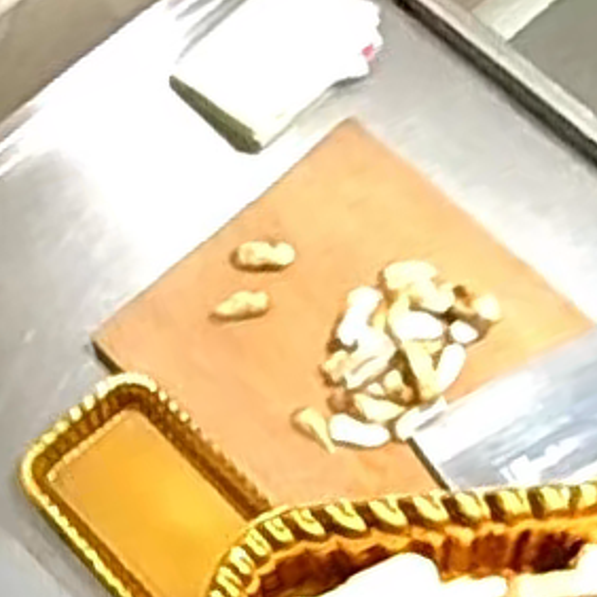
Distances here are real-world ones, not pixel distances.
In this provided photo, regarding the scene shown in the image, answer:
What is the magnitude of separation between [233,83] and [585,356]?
35.1 cm

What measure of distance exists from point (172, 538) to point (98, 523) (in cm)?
5.3

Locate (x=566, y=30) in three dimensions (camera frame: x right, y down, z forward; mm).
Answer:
(321, -319, 1643)

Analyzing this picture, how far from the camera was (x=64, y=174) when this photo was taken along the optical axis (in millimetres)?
1051

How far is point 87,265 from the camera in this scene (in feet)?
3.296

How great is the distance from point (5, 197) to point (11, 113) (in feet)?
0.273

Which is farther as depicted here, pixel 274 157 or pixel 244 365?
pixel 274 157

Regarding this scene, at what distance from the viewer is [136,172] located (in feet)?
3.435

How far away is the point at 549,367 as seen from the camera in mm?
952

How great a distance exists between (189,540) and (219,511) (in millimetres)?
29

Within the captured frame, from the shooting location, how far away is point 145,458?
0.929 meters

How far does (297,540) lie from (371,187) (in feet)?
2.372

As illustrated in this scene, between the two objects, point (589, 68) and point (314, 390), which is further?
point (589, 68)

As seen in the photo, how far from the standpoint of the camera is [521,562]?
1.132 ft

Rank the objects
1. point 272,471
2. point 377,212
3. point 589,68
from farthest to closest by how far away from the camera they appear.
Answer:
point 589,68
point 377,212
point 272,471

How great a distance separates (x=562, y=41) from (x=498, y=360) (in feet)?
2.580

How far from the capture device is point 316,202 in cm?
101.6

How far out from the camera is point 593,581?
1.090 ft

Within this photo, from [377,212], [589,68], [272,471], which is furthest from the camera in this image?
[589,68]

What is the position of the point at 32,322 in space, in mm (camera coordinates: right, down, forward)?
(-198, 18, 985)

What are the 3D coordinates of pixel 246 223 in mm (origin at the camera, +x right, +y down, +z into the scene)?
(-39, -55, 998)

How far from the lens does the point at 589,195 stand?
105.6 cm

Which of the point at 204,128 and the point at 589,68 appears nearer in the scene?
the point at 204,128
